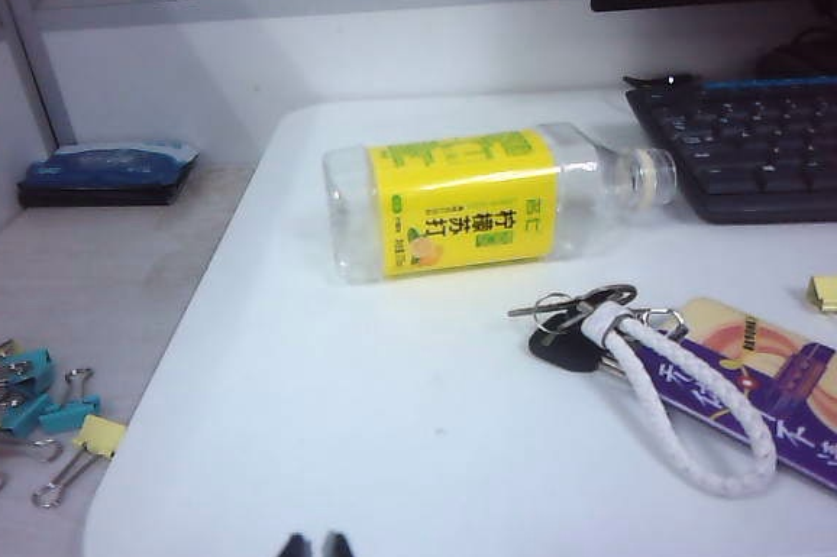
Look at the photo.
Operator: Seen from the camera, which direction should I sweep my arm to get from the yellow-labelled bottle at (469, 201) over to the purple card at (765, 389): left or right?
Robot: right
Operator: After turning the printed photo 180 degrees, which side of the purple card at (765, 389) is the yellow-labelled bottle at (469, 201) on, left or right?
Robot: right
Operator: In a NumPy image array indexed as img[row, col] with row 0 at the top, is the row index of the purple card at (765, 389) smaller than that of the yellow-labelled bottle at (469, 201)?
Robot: no
